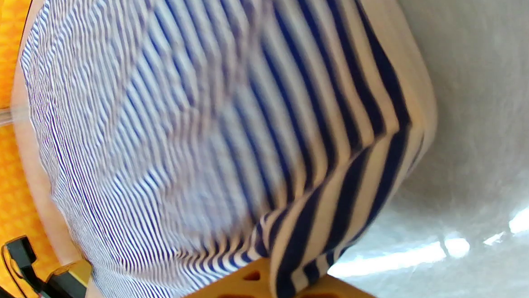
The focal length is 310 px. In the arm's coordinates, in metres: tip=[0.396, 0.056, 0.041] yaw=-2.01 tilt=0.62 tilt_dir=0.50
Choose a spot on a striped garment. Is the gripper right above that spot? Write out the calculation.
Striped garment: at (229, 108)
Where the gripper would land: (312, 220)
Gap right in the image ≈ -0.040 m
Gap up in the image ≈ 0.043 m
Image right, in the arm's axes = (cos(yaw), sin(yaw)) = (cos(-2.01), sin(-2.01)) = (-0.425, -0.905)
Image up, in the arm's axes = (-sin(yaw), cos(yaw)) = (0.905, -0.425)
Move = gap right * image right + gap up * image up = -0.040 * (-0.425, -0.905) + 0.043 * (0.905, -0.425) = (0.056, 0.018) m
Goal = tip + move = (0.396, 0.056) + (0.056, 0.018) = (0.452, 0.074) m
Length of the move = sqrt(0.056^2 + 0.018^2) = 0.059 m
Lined up (within 0.02 m)? 0.059 >= 0.02, so no
